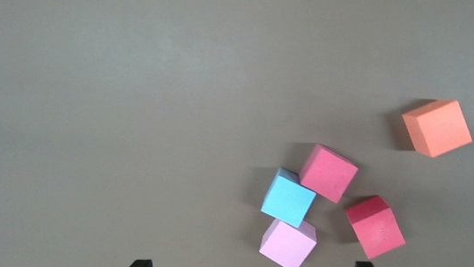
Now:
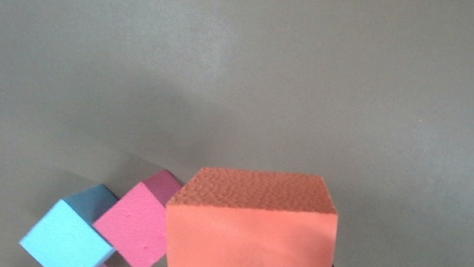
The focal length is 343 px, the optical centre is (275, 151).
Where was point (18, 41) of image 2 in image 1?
[205, 100]
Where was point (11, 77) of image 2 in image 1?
[207, 122]
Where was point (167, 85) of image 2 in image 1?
[303, 92]
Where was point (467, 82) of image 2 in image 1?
out of view
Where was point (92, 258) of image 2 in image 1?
[306, 204]
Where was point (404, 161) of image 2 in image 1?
[461, 84]
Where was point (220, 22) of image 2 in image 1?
[323, 43]
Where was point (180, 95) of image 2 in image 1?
[312, 95]
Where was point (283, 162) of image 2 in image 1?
[387, 112]
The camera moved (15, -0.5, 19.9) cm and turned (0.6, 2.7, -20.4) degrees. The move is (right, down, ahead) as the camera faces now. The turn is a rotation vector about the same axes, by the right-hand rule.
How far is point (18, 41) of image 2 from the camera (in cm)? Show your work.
Same point in image 1: (205, 100)
Lens distortion: small
With the camera's turn undone = (205, 100) rotated by (-0.6, -2.7, 20.4) degrees = (210, 79)
Parallax in x = 210 - 18 = 192 px
Pixels from centre = 210 - 275 = -65 px
Depth = (focal length × move right - pixels from centre × move ahead) / parallax = (343 × 15 - (-65) × 19.9) / 192 = (5145 - (-1293.5)) / 192 = 6438.5 / 192 = 33.5 cm
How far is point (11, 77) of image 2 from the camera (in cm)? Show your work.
Same point in image 1: (207, 122)
Lens distortion: small
With the camera's turn undone = (207, 122) rotated by (-0.6, -2.7, 20.4) degrees = (204, 100)
Parallax in x = 204 - 11 = 193 px
Pixels from centre = 204 - 275 = -71 px
Depth = (focal length × move right - pixels from centre × move ahead) / parallax = (343 × 15 - (-71) × 19.9) / 193 = (5145 - (-1412.9)) / 193 = 6557.9 / 193 = 34.0 cm
